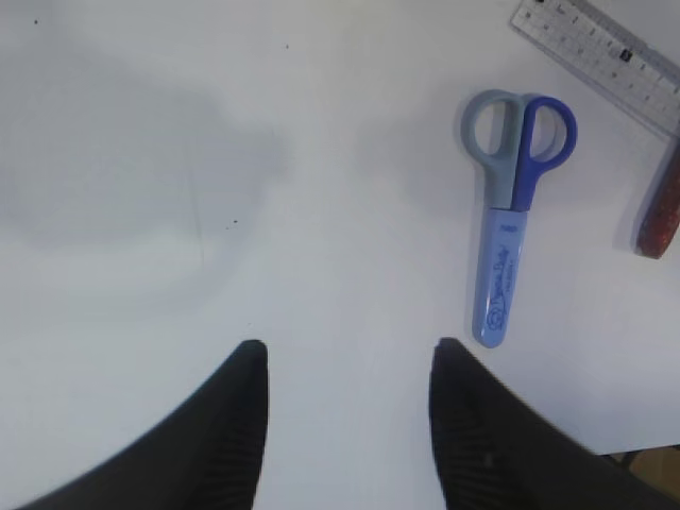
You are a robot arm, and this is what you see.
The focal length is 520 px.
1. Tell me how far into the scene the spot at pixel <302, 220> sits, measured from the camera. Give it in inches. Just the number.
9.5
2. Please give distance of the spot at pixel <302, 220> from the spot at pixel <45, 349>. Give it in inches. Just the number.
5.0
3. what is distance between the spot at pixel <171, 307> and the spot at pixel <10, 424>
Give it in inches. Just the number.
3.4
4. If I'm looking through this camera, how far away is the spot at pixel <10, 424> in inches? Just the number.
9.2
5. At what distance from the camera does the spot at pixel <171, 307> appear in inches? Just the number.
9.4
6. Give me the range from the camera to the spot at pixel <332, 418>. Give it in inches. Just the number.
10.1
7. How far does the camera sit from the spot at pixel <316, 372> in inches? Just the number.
9.9
